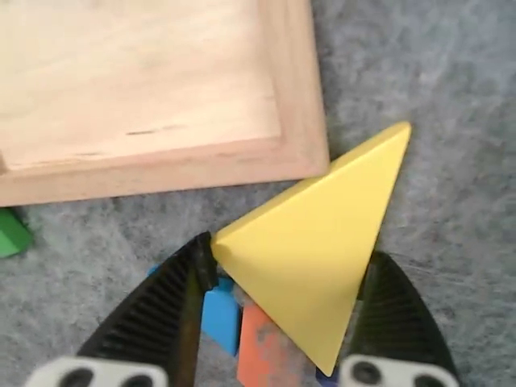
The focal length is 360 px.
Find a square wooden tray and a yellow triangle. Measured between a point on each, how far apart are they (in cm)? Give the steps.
Square wooden tray: at (130, 97), depth ≈ 10.1 cm
Yellow triangle: at (296, 253), depth ≈ 10.7 cm
Gap across the image ≈ 6.4 cm
Depth gap = 10.7 − 10.1 = 0.6 cm
Total distance = √(gap across the image² + depth gap²) = √(6.4² + 0.6²) = 6.4 cm
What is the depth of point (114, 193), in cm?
11.1
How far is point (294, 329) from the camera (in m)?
0.122
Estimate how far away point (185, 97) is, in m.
0.098
